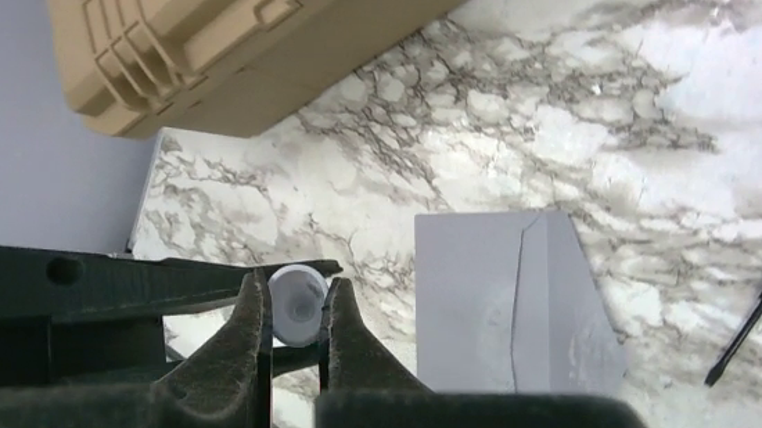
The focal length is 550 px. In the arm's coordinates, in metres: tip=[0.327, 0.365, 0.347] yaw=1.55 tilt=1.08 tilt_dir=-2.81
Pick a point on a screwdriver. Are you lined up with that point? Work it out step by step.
Screwdriver: at (740, 337)
Spot straight below the gripper: (559, 280)
Error right in the picture ~ 0.112 m
Error up in the picture ~ -0.039 m
Picture right, in the arm's axes = (cos(yaw), sin(yaw)) = (cos(1.55), sin(1.55)) = (0.021, 1.000)
Picture up, in the arm's axes = (-sin(yaw), cos(yaw)) = (-1.000, 0.021)
Move = error right * picture right + error up * picture up = 0.112 * (0.021, 1.000) + (-0.039) * (-1.000, 0.021) = (0.041, 0.111) m
Target = tip + move = (0.327, 0.365) + (0.041, 0.111) = (0.368, 0.476) m
Distance to move = sqrt(0.041**2 + 0.111**2) = 0.118 m
Lined up (within 0.02 m)? 0.118 >= 0.02, so no
